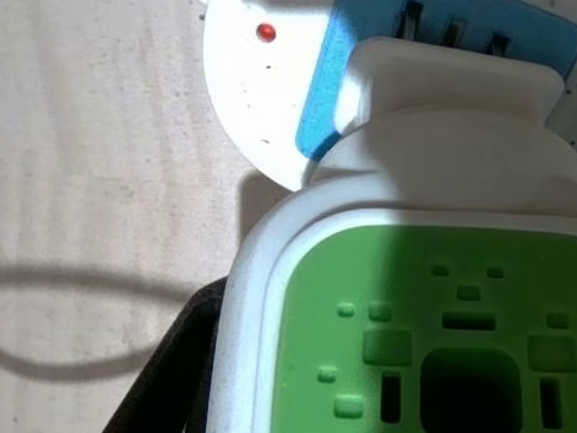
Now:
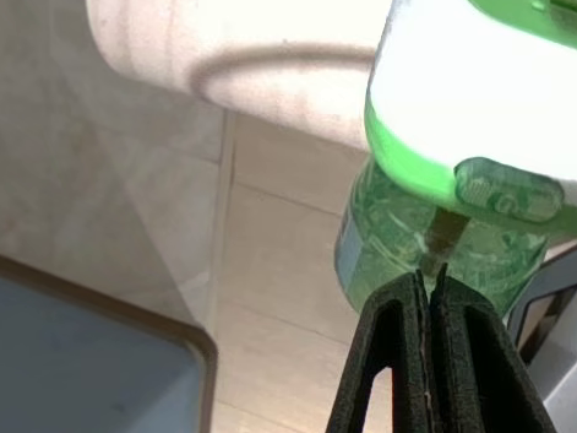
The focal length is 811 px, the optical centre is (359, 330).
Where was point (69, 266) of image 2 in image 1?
out of view
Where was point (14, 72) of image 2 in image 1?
out of view
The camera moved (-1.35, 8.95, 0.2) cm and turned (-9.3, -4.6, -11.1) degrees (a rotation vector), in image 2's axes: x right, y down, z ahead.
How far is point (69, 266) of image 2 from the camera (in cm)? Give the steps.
Match in image 1: out of view, so can't triangulate
Depth by eye: about 138.9 cm
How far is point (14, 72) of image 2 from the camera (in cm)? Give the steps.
Match in image 1: out of view, so can't triangulate
Depth by eye: about 123.9 cm
